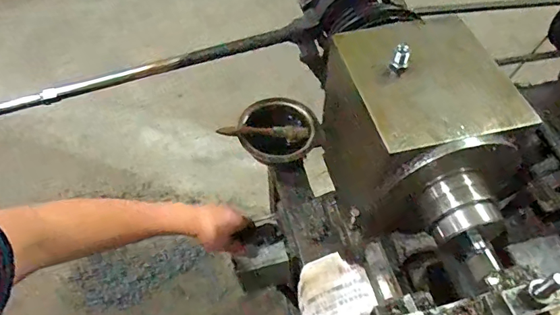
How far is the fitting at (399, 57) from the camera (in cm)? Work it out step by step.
Edge pixels: (406, 43), (395, 75)
Physical span across the line of sight ≈ 3.3 cm
Span in pixels = √((406 - 395)² + (75 - 43)²) = 34 px
Focal length ≈ 430 px
Depth = focal length × physical span / span in pixels = 430 × 3.3 / 34 = 41.7 cm
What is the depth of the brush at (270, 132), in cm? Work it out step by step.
Edge pixels: (217, 134), (309, 134)
Physical span across the line of sight ≈ 15.0 cm
Span in pixels = 309 - 217 = 92 px
Depth = focal length × physical span / span in pixels = 430 × 15.0 / 92 = 70.1 cm
